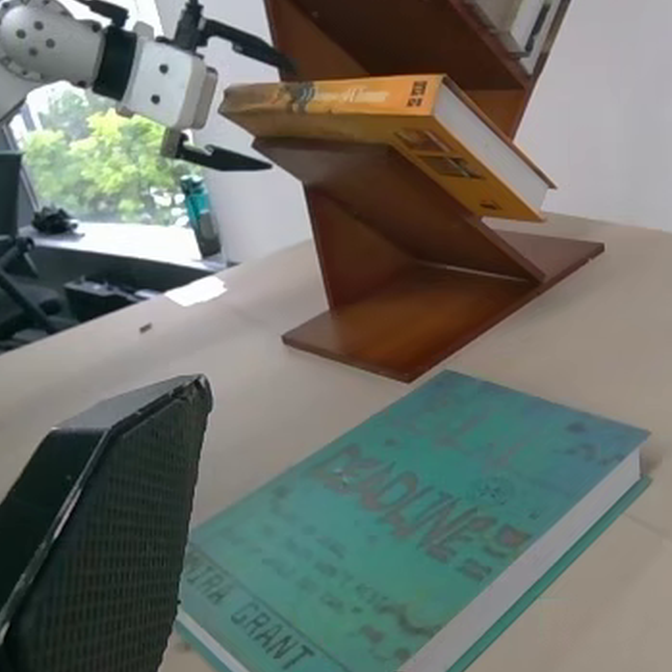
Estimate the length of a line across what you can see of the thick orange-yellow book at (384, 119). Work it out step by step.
Actual span ≈ 19.0 cm
Edges: (279, 83), (541, 173)
Apparent span = sqrt((541 - 279)^2 + (173 - 83)^2) = 277 px
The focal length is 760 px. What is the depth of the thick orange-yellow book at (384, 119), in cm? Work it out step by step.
Distance = focal length * actual span / apparent span = 760 * 19.0 / 277 = 52.1 cm
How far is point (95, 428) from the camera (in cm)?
7.8
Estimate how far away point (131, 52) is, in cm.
48.9
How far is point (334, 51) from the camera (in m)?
0.66
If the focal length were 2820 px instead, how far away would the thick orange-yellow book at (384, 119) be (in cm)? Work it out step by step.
Distance = focal length * actual span / apparent span = 2820 * 19.0 / 277 = 193.4 cm
